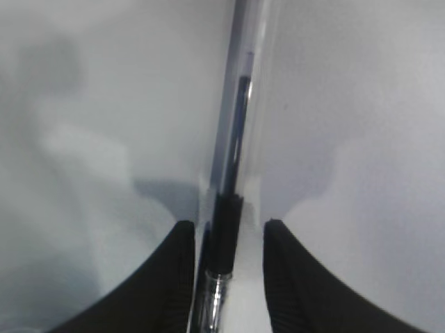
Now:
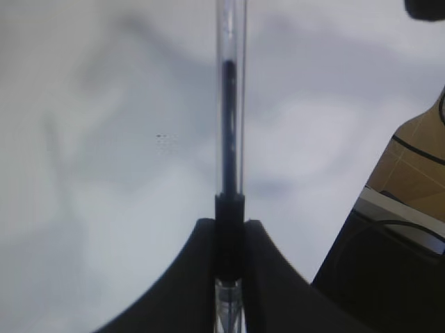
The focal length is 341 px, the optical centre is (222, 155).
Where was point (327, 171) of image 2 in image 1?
out of view
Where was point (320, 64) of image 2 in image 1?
out of view
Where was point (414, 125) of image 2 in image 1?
out of view
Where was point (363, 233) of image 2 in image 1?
out of view
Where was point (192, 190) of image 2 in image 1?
out of view
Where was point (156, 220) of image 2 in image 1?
out of view
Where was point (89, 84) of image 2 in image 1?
out of view
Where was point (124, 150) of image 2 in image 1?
out of view
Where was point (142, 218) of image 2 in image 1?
out of view
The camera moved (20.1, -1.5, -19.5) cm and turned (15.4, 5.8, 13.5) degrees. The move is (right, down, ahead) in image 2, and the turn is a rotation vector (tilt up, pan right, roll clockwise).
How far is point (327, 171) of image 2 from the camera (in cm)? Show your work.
Same point in image 1: out of view, so can't triangulate
Depth by eye: about 35.5 cm
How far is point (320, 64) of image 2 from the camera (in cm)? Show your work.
Same point in image 1: out of view, so can't triangulate
Depth by eye: about 36.2 cm
